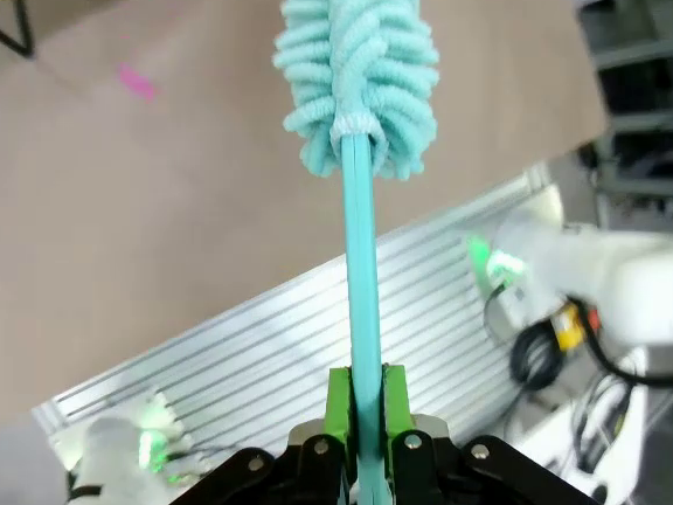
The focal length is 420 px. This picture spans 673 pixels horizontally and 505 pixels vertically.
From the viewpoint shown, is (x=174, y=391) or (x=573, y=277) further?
(x=174, y=391)

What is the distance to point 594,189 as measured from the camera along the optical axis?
1813 millimetres

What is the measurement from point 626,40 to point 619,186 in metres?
0.988

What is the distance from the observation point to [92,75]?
411mm

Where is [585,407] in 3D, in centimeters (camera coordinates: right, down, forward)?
(54.1, 33.0, 76.8)

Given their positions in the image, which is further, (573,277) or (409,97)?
(573,277)

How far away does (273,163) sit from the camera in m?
0.491

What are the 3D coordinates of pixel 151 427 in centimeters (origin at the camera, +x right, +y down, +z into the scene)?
(-30.8, 28.6, 61.7)

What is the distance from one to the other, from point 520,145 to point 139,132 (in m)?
0.522

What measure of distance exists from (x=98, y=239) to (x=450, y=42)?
0.521 m

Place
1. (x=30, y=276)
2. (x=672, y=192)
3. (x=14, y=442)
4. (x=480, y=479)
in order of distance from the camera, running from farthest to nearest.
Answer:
(x=672, y=192) > (x=14, y=442) > (x=30, y=276) > (x=480, y=479)

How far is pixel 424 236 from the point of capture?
727 millimetres

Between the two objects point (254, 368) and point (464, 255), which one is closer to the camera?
point (254, 368)

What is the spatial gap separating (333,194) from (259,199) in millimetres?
90

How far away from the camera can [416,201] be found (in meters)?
0.551

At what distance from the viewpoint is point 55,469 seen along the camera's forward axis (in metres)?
1.221

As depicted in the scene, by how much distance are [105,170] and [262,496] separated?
44.9 cm

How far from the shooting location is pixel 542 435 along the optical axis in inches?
29.74

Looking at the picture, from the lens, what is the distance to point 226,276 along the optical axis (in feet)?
1.628

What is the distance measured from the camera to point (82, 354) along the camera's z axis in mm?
457

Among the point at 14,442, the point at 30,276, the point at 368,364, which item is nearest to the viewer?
the point at 368,364

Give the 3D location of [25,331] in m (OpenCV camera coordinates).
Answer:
(-0.395, 0.095, 0.430)

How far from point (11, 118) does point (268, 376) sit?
548 millimetres
